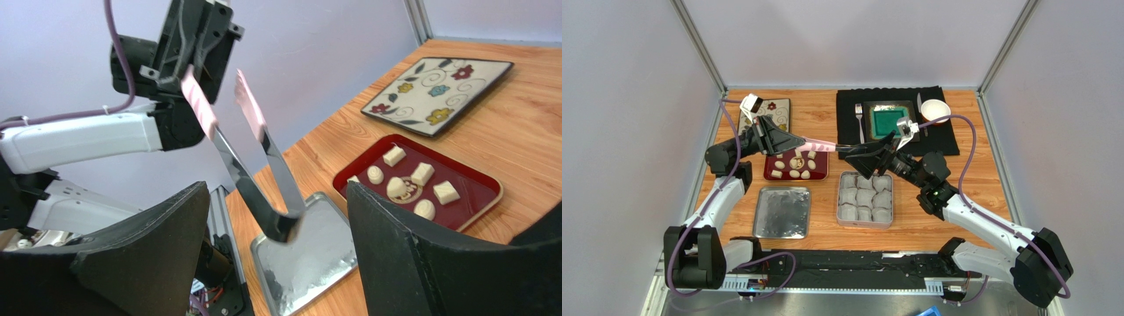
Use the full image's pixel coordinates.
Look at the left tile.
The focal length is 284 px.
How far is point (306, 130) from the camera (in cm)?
82.6
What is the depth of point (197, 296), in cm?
56.1
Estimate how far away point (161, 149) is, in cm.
38.5
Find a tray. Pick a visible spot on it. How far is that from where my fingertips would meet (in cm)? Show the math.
Where the fingertips would meet: at (275, 189), depth ≈ 14.9 cm
Tray: at (485, 201), depth ≈ 38.1 cm
Forward = object depth - fingertip depth = 38.1 - 14.9 = 23.2 cm
Right of the fingertips ≈ 28.3 cm
Down from the fingertips ≈ 4.4 cm
Total distance = √(forward² + right² + down²) = √(23.2² + 28.3² + 4.4²) = 36.9 cm
